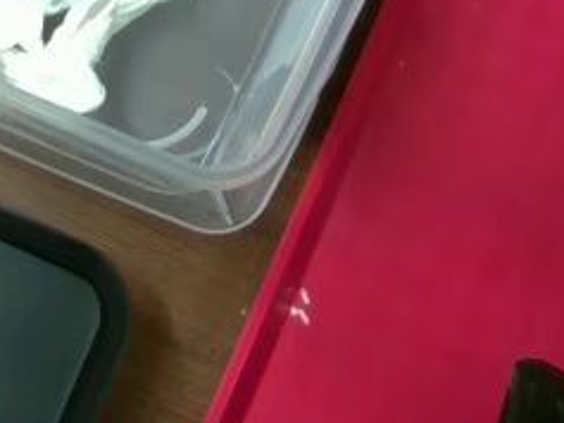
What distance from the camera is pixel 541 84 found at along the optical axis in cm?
33.4

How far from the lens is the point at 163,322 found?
292 mm

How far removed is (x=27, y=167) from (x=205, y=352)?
0.097 m

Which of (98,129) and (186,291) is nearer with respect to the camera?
(98,129)

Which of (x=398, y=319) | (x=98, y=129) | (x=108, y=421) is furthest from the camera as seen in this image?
(x=398, y=319)

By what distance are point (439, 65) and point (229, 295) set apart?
12.6 centimetres

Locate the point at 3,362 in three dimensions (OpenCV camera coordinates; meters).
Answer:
(-0.101, 0.056, 0.275)

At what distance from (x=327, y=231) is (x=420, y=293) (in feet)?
0.136

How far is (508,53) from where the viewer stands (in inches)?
13.10

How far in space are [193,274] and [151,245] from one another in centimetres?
1.9

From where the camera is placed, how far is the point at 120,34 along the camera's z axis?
294 millimetres

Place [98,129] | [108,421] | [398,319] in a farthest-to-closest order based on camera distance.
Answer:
1. [398,319]
2. [108,421]
3. [98,129]

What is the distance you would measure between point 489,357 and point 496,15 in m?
0.137

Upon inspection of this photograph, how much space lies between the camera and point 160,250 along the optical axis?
0.294m

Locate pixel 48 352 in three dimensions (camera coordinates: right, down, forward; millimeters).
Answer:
(-86, 52, 280)

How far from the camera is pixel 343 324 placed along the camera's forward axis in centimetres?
30.5

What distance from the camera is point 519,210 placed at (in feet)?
1.068

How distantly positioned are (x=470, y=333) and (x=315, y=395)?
0.064 m

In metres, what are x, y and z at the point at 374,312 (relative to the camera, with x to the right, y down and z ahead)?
(0.033, 0.037, 0.308)

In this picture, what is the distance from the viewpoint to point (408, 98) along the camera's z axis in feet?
1.053

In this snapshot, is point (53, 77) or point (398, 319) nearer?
point (53, 77)

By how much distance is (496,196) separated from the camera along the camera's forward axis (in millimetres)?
324

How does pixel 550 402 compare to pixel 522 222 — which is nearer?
pixel 550 402
